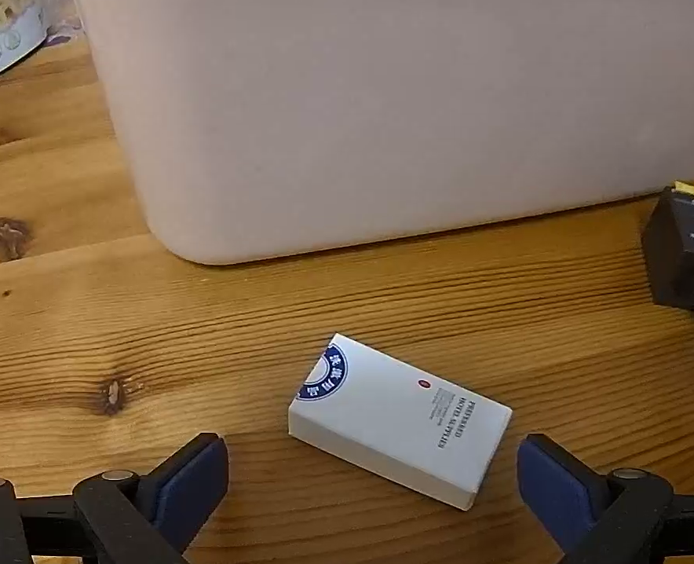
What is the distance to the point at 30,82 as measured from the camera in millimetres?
323

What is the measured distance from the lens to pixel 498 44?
153mm

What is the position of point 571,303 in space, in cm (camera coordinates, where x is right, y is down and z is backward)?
(8.6, 0.8, -21.3)

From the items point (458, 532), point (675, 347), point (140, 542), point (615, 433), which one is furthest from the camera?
point (675, 347)

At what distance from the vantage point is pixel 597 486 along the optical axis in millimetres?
98

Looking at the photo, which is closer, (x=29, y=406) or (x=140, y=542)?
(x=140, y=542)

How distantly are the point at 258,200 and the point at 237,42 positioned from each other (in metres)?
0.06

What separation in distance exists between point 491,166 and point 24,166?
0.742 feet

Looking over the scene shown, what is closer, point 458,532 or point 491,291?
point 458,532

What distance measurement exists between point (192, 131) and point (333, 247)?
0.07 metres

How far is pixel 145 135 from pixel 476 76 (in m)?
0.10

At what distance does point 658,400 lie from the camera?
0.18 metres

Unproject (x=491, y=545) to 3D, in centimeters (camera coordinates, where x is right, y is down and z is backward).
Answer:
(4.1, 7.5, -15.2)

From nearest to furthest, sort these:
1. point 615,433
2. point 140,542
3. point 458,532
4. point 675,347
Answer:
point 140,542, point 458,532, point 615,433, point 675,347

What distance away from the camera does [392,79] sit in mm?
157

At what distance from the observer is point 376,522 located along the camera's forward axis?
0.16 meters

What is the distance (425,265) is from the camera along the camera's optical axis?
0.730ft

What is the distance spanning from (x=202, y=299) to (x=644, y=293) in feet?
0.57

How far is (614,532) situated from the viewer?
75 millimetres

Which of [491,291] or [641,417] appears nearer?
[641,417]

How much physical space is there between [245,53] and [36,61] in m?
0.29

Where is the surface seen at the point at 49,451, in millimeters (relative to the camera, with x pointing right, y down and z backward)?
(-98, 54, -168)

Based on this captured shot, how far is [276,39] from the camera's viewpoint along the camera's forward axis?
139 millimetres
